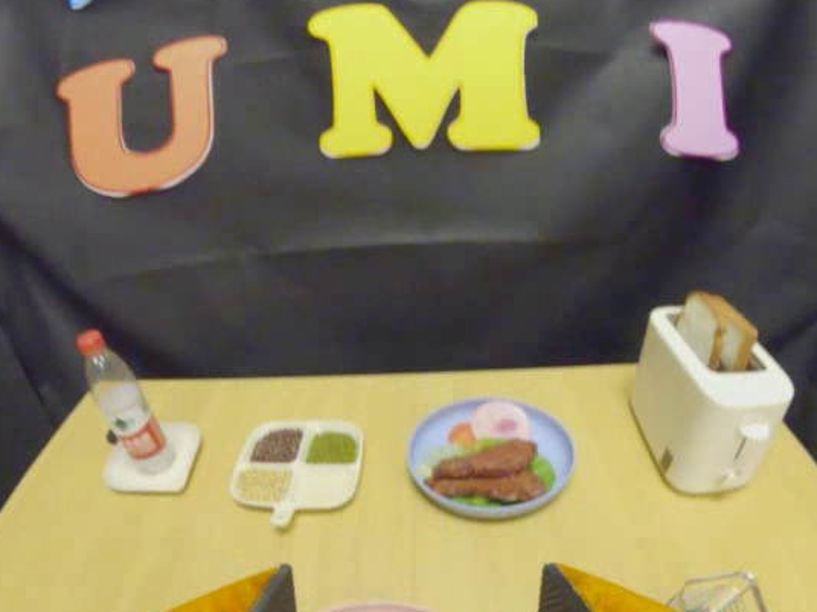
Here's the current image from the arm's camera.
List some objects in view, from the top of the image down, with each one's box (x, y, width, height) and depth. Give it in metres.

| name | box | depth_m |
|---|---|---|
| colorful foam letter | [308, 0, 232, 158] | 0.613 |
| colorful foam letter | [651, 20, 88, 141] | 0.674 |
| colorful foam letter | [56, 35, 171, 163] | 0.548 |
| bread slice | [675, 291, 83, 80] | 0.506 |
| white toaster | [630, 306, 163, 187] | 0.466 |
| plastic bottle | [76, 330, 99, 143] | 0.484 |
| blue plate | [407, 397, 169, 122] | 0.624 |
| white divided dish | [229, 419, 135, 108] | 0.546 |
| cooked meat | [434, 440, 103, 38] | 0.561 |
| cooked meat | [428, 469, 118, 33] | 0.521 |

